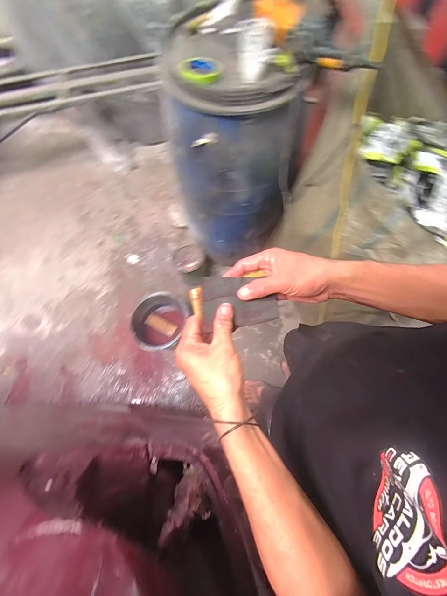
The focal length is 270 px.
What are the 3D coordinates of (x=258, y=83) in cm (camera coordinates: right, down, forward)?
(8.6, -52.4, 65.6)

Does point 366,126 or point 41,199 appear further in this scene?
point 41,199

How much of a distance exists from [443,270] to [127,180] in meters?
1.70

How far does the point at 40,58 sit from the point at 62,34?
15.2 centimetres

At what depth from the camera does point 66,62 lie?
1293mm

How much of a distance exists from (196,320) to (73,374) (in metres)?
1.25

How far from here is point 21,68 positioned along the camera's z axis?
1261 millimetres

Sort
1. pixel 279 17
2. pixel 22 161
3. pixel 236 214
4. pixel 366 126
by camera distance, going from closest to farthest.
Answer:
pixel 279 17, pixel 366 126, pixel 236 214, pixel 22 161

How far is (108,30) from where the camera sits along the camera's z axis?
1224mm

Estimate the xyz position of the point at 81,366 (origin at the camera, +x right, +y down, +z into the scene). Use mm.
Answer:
(-715, 346, 1353)

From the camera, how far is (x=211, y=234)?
115.0 centimetres

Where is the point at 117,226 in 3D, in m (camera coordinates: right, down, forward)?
(-0.635, -0.426, 1.608)

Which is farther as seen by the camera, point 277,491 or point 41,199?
point 41,199

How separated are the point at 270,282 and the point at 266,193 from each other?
0.65 metres

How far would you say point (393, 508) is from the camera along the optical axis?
0.639 ft

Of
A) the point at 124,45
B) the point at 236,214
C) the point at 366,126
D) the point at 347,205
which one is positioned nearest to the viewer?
the point at 366,126

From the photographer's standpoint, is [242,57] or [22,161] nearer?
[242,57]

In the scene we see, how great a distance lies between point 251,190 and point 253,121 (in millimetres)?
223

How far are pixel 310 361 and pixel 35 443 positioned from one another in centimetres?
73.3

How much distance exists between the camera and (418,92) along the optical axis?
743mm

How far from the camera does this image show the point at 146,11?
1174mm

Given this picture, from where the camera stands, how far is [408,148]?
0.76 m

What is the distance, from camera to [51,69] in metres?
1.29
